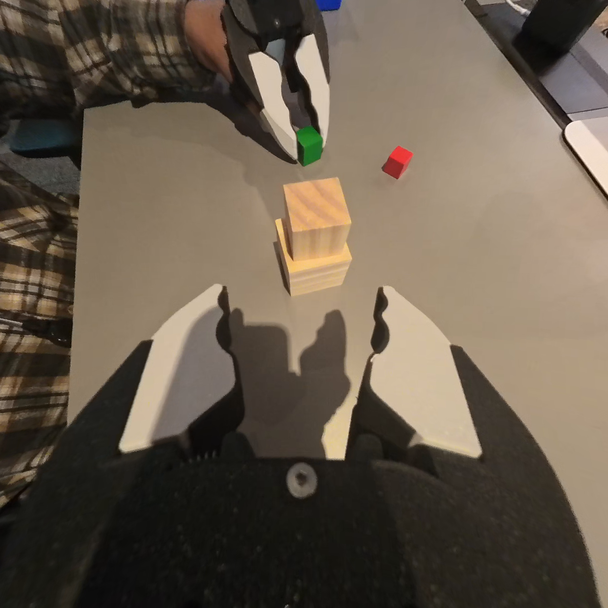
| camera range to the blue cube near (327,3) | 38.9 cm. |
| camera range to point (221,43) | 25.0 cm. |
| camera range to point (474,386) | 7.3 cm. |
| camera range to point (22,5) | 24.8 cm. |
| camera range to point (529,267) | 25.6 cm. |
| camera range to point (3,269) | 23.8 cm. |
